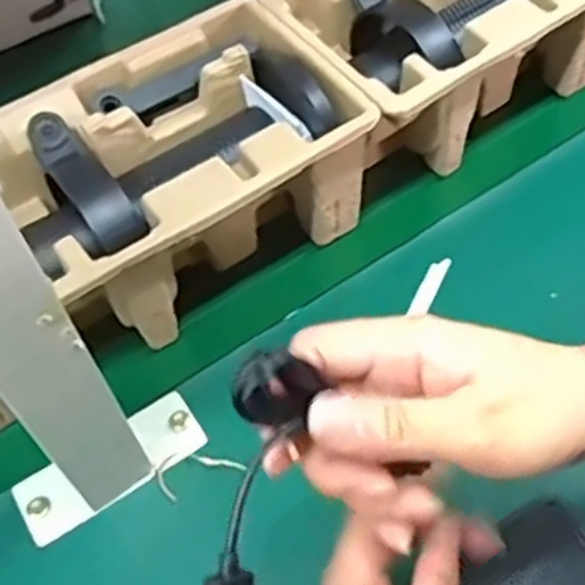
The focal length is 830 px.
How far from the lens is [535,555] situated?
420 mm

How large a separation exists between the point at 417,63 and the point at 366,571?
298mm

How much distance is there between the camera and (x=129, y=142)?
19.67 inches

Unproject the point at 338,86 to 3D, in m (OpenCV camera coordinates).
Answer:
(0.028, -0.121, 0.485)

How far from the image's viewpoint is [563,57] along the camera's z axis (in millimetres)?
590

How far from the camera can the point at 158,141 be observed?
0.51m

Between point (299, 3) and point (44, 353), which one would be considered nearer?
point (44, 353)

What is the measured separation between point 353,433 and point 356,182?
0.28 meters

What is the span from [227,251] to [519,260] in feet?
1.06

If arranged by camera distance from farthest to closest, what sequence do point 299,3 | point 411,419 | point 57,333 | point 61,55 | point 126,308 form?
point 61,55
point 299,3
point 126,308
point 57,333
point 411,419

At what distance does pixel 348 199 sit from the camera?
20.59 inches

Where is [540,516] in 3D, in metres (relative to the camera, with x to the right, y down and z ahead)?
(0.129, 0.116, 0.430)

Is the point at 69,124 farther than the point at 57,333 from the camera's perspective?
Yes

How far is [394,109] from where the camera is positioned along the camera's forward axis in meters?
0.48

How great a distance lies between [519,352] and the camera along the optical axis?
11.19 inches

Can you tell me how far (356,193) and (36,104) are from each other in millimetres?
196

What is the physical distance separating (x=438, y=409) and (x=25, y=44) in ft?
1.84

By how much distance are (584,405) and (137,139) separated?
12.60 inches

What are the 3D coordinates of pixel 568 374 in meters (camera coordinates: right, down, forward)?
(0.097, 0.029, 0.287)

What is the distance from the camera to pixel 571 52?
1.912 ft

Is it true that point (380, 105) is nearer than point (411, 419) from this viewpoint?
No

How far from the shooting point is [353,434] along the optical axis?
10.39 inches

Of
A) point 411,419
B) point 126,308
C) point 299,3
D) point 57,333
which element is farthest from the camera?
point 299,3
